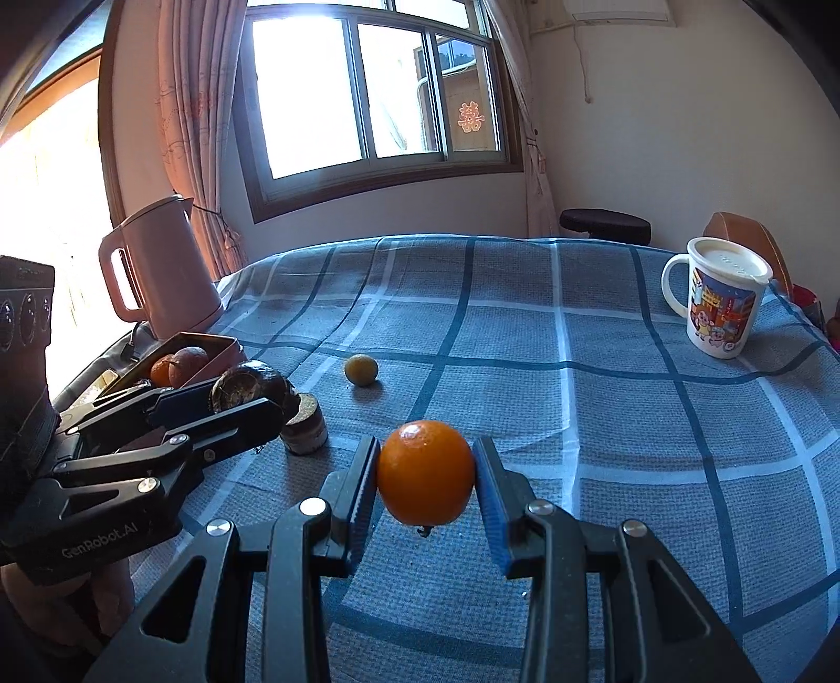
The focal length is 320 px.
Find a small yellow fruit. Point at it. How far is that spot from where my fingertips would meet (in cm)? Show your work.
Where the fingertips would meet: at (426, 450), depth: about 12.9 cm
Small yellow fruit: at (361, 369), depth: about 25.4 cm
Forward = object depth - fingertip depth = 25.4 - 12.9 = 12.5 cm
Right of the fingertips: about -5.1 cm
Down from the fingertips: about -3.0 cm
Straight-line distance = sqrt(forward^2 + right^2 + down^2) = sqrt(12.5^2 + (-5.1)^2 + (-3.0)^2) = 13.8 cm
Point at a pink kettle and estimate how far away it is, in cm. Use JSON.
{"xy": [158, 268], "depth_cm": 35.7}
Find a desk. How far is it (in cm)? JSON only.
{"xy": [578, 394], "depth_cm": 21.0}
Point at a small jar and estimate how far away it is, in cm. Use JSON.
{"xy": [305, 428], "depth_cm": 19.4}
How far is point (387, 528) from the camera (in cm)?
15.4
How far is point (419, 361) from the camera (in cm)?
27.9
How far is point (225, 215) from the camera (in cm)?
92.5
